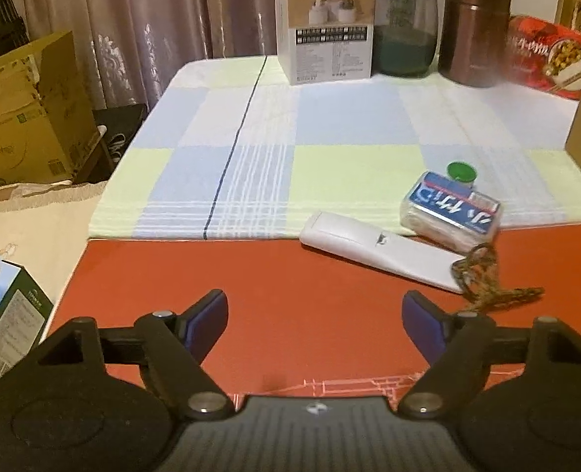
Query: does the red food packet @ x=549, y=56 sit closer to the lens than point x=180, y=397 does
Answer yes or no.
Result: No.
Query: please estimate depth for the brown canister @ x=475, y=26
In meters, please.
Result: 0.455 meters.
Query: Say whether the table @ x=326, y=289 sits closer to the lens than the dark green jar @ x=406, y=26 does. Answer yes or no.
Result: Yes.
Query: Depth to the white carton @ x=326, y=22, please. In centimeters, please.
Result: 46.4 centimeters.
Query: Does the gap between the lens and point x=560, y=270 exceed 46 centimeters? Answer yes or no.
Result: No.
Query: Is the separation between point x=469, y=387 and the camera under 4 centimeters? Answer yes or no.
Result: No.
